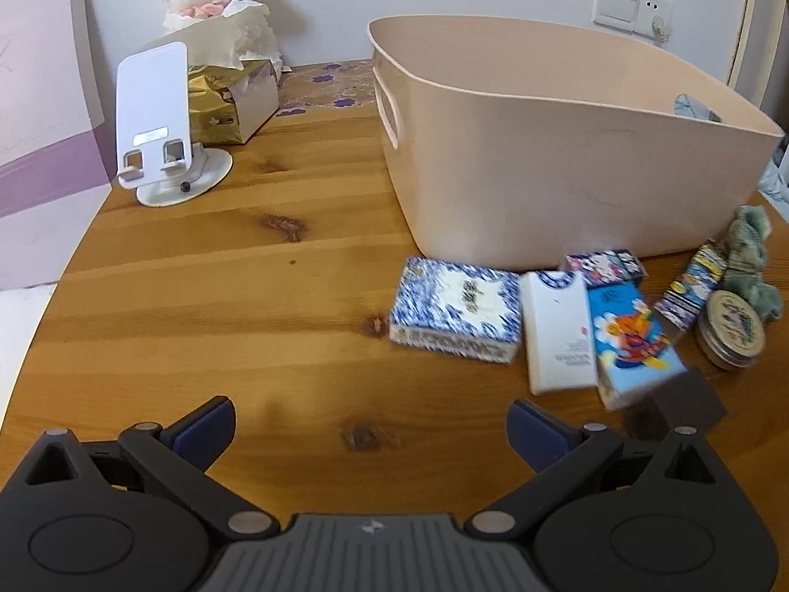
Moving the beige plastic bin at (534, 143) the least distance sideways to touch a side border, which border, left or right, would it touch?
Right
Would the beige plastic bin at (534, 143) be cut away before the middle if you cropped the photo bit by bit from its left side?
No
